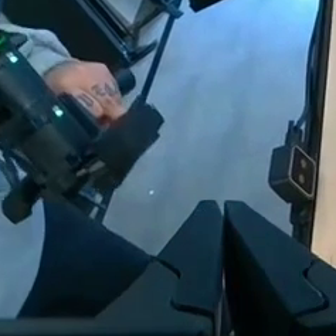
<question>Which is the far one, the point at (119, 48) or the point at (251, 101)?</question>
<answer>the point at (119, 48)</answer>
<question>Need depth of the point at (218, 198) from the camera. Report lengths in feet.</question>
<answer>5.8 feet</answer>
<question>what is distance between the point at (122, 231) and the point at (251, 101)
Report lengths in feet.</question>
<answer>2.6 feet</answer>
